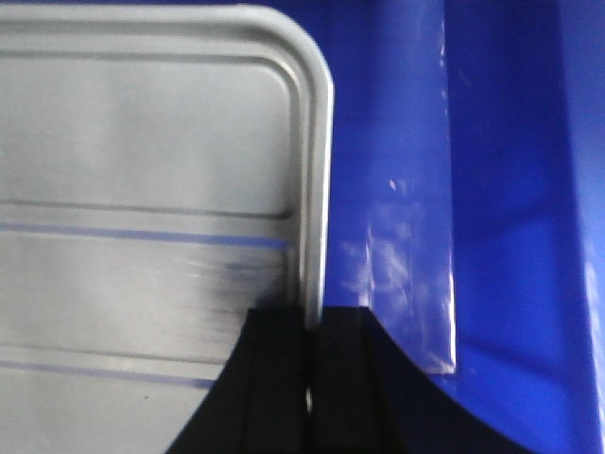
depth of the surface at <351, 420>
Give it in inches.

2.9 inches

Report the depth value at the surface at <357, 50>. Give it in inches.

12.7 inches

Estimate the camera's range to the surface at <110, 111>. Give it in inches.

4.8 inches

